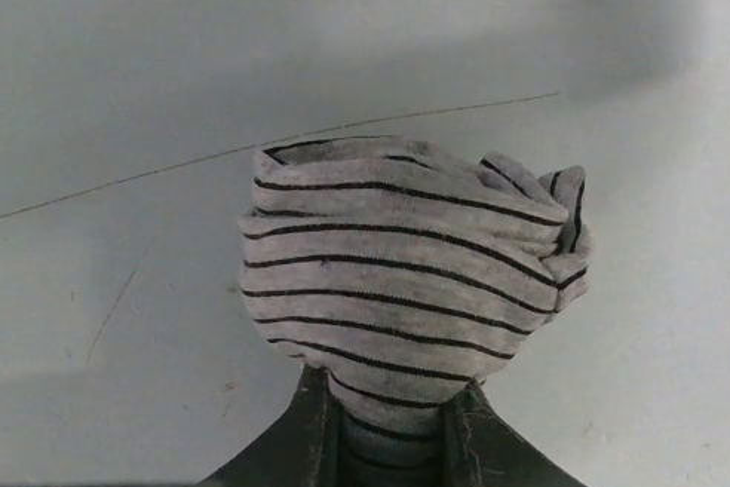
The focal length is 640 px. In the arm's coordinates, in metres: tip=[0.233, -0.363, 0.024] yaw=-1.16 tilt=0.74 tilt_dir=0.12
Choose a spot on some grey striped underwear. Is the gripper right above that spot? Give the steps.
Grey striped underwear: at (419, 250)
Spot straight below the gripper: (385, 359)
Gap right in the image ~ -0.005 m (as if seen from straight overhead; perspective puts the point's pixel right of the landing spot)
Gap up in the image ~ 0.034 m
Image right, in the arm's axes = (cos(yaw), sin(yaw)) = (cos(-1.16), sin(-1.16)) = (0.399, -0.917)
Image up, in the arm's axes = (-sin(yaw), cos(yaw)) = (0.917, 0.399)
Move = gap right * image right + gap up * image up = -0.005 * (0.399, -0.917) + 0.034 * (0.917, 0.399) = (0.029, 0.018) m
Target = tip + move = (0.233, -0.363) + (0.029, 0.018) = (0.262, -0.345) m
Length of the move = sqrt(0.029**2 + 0.018**2) = 0.034 m
Lined up (within 0.02 m)? 0.034 >= 0.02, so no
